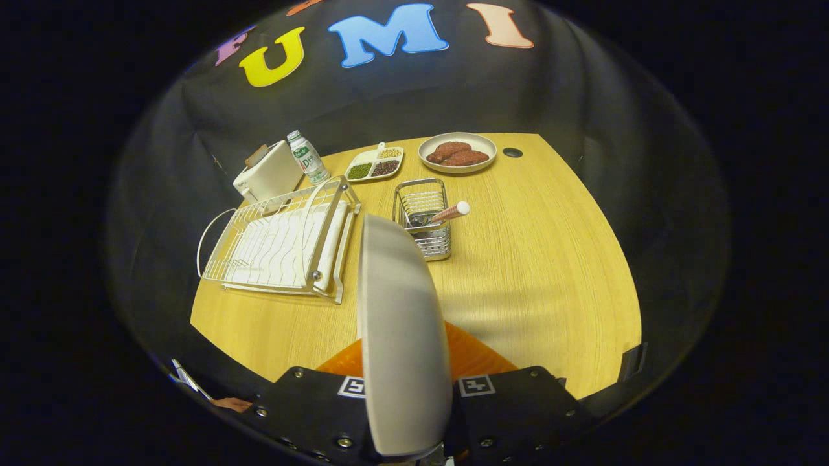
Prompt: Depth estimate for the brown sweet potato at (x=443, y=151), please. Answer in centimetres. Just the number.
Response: 49.6

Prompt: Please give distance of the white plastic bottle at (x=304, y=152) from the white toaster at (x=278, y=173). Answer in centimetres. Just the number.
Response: 11.2

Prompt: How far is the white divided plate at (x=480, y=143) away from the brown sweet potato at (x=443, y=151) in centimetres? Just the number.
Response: 10.9

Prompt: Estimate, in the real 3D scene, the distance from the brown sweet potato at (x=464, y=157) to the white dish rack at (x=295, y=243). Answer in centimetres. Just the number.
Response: 44.1

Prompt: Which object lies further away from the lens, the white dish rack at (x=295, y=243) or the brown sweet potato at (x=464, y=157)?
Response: brown sweet potato

